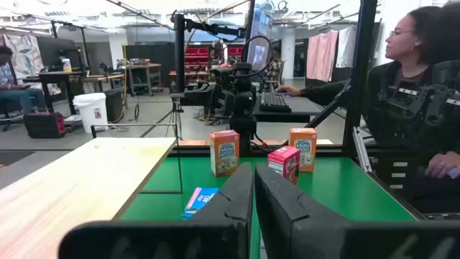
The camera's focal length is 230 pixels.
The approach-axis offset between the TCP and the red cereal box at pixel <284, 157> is 35 cm.
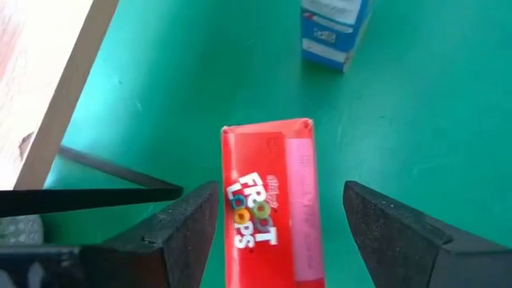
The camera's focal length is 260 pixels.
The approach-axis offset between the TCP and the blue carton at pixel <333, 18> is 8 cm.
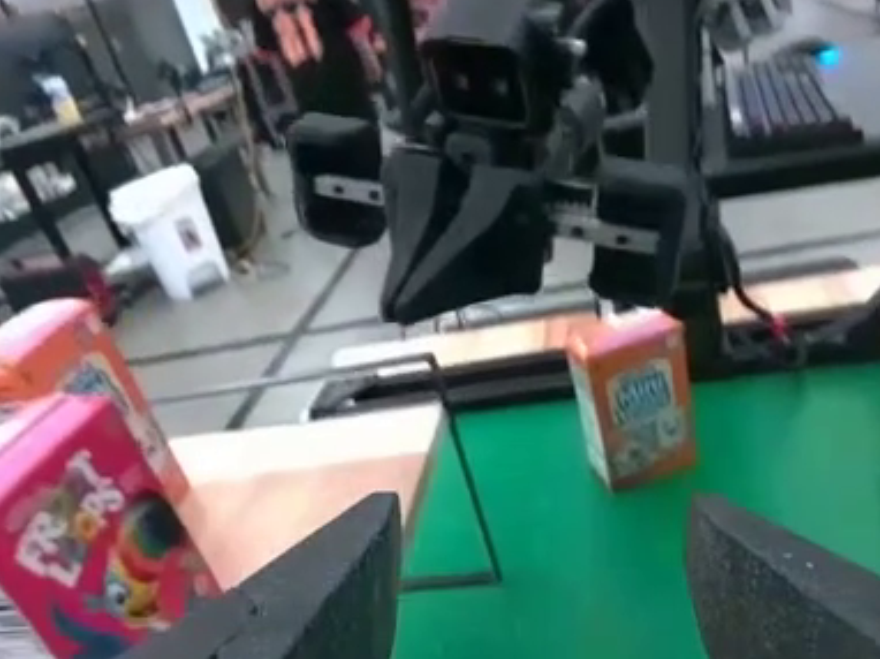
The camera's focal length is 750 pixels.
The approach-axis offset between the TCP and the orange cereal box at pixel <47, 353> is 23 cm.
